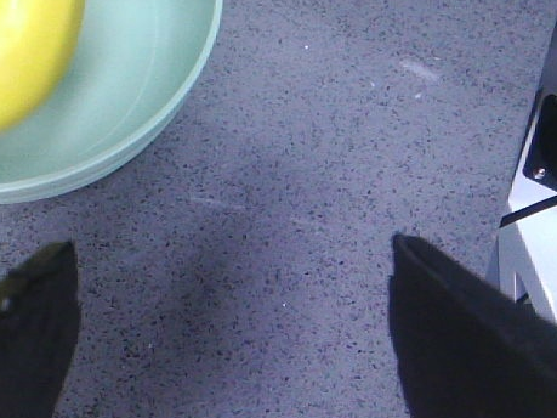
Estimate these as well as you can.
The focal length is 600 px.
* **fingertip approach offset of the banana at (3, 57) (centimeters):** 9.5
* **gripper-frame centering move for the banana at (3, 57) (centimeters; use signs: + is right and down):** [-7.3, -2.9]
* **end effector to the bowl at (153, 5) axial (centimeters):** 23.4
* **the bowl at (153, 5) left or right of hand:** left
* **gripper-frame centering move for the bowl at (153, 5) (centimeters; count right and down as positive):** [-4.0, -2.6]
